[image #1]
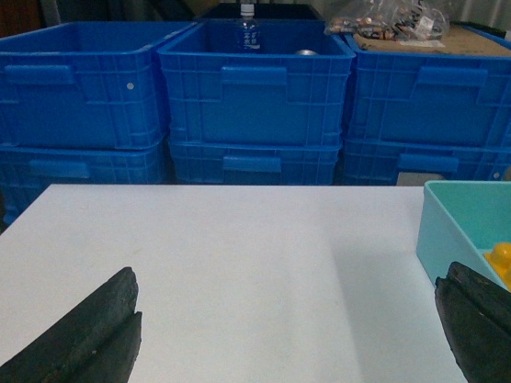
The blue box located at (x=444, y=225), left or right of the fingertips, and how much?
189 millimetres to the right

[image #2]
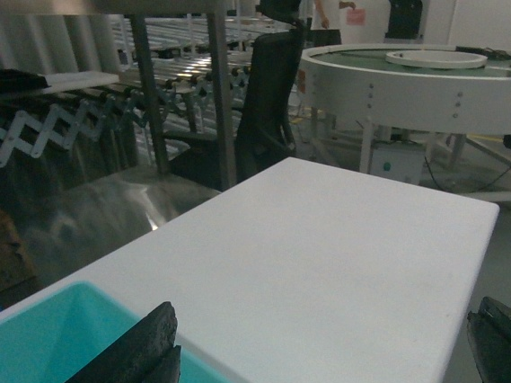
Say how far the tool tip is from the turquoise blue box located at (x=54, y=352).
342 millimetres

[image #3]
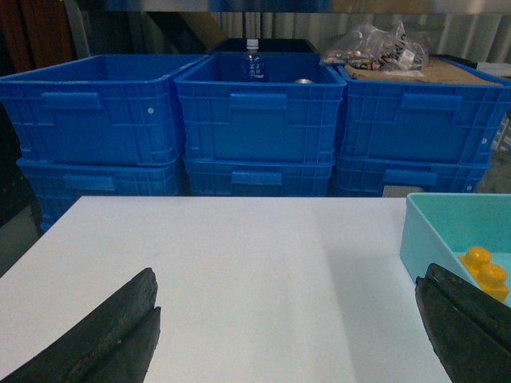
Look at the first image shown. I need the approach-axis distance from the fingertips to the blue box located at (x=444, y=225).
243 millimetres

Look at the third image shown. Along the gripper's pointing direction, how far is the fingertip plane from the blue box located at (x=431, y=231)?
225 millimetres

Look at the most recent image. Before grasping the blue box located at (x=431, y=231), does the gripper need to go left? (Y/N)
N

